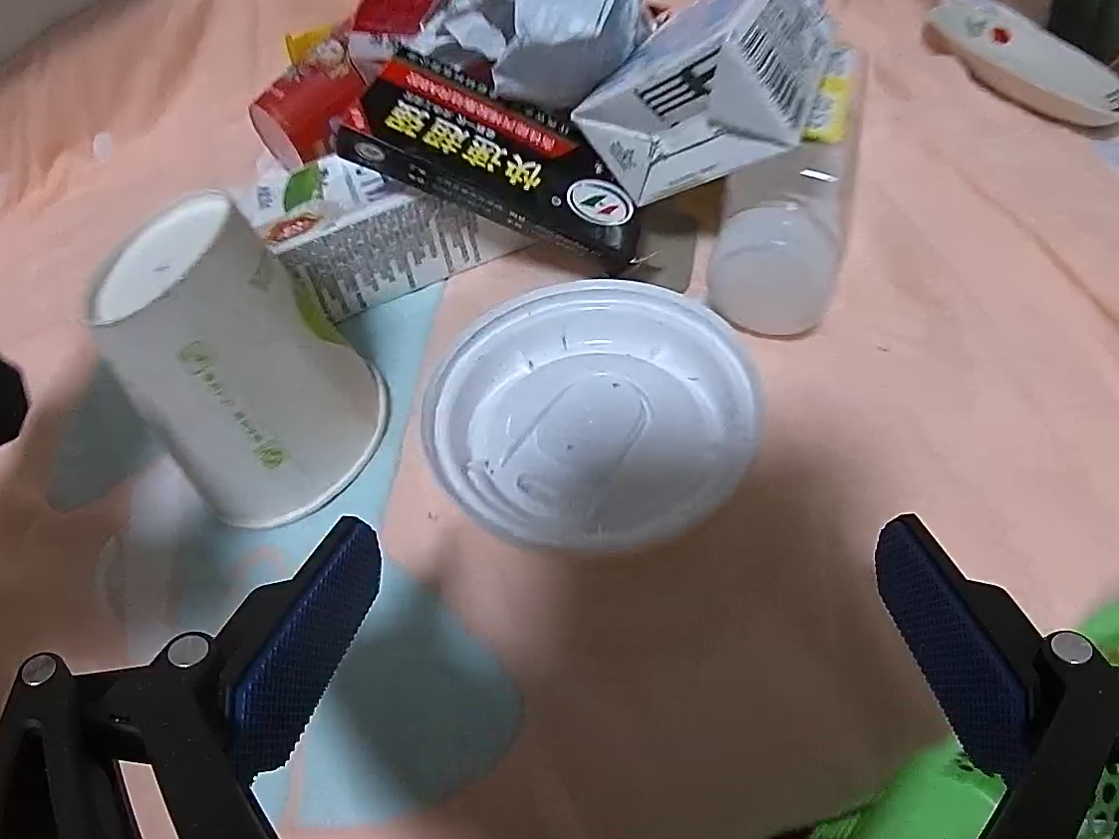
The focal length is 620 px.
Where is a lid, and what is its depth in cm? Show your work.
Position in the image: (588, 415)
Edge pixels: (425, 457), (755, 377)
Apparent span = √((755 - 425)² + (457 - 377)²) = 340 px
Physical span ≈ 9.7 cm
Distance = focal length × physical span / apparent span = 620 × 9.7 / 340 = 17.7 cm
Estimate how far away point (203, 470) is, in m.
0.14
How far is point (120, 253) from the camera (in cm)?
13.1
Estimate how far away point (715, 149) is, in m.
0.18
